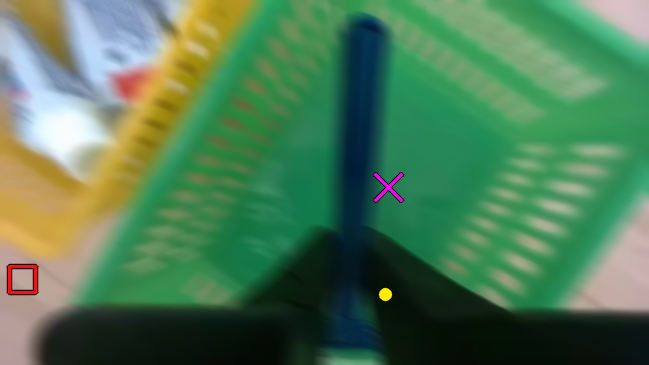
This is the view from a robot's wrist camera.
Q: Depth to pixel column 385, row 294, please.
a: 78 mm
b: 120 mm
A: a
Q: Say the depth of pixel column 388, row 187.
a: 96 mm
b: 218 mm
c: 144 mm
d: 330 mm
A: c
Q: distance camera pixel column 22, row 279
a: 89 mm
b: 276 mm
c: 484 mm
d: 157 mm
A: d
